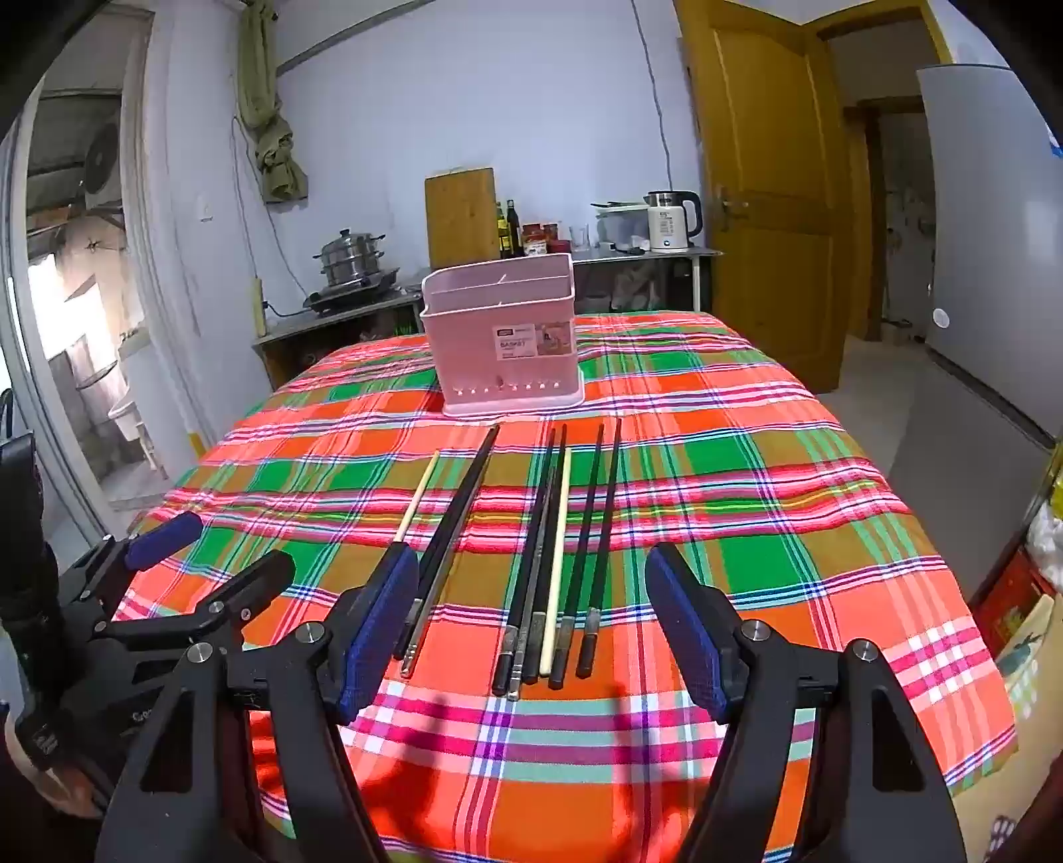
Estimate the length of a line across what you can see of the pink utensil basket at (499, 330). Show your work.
Real size ≈ 13.7 cm
Edge pixels: (429, 343), (573, 330)
Size in pixels = √((573 - 429)² + (343 - 330)²) = 145 px
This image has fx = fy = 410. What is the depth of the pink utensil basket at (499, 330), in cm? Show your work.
Depth = focal length × real size / size in pixels = 410 × 13.7 / 145 = 38.7 cm
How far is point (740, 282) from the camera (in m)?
1.434
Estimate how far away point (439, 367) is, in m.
0.394
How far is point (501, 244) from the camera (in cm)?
163.1
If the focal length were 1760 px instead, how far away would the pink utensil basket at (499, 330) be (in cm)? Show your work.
Depth = focal length × real size / size in pixels = 1760 × 13.7 / 145 = 166.3 cm
